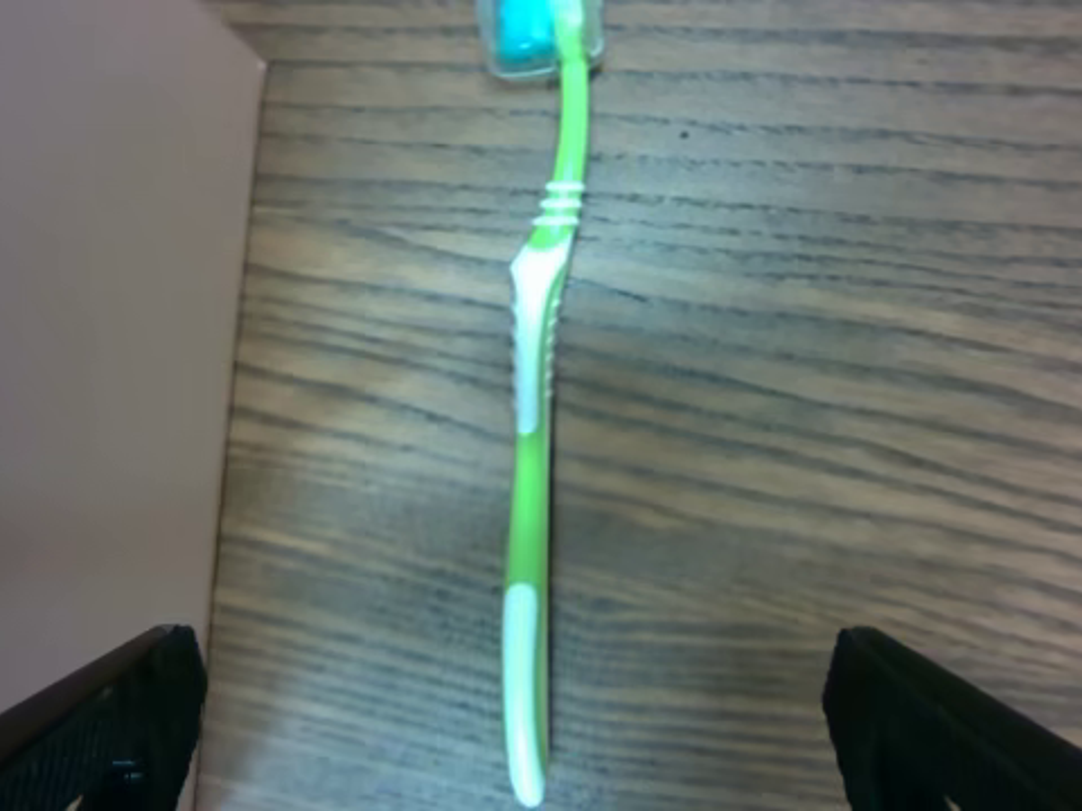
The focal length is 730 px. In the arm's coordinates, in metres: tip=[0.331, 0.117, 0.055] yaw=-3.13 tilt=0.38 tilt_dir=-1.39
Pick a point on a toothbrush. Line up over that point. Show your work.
Toothbrush: pixel (537, 46)
Where the gripper would land: (522, 554)
Gap right in the picture: about 0.003 m
Gap up in the picture: about 0.103 m
Picture right, in the arm's axes = (cos(yaw), sin(yaw)) = (cos(-3.13), sin(-3.13)) = (-1.000, -0.012)
Picture up, in the arm's axes = (-sin(yaw), cos(yaw)) = (0.012, -1.000)
Move = gap right * picture right + gap up * picture up = 0.003 * (-1.000, -0.012) + 0.103 * (0.012, -1.000) = (-0.002, -0.103) m
Target = tip + move = (0.331, 0.117) + (-0.002, -0.103) = (0.329, 0.014) m
Length of the move = sqrt((-0.002)^2 + (-0.103)^2) = 0.103 m
Lined up to begin with (within 0.02 m)? 0.103 >= 0.02, so no
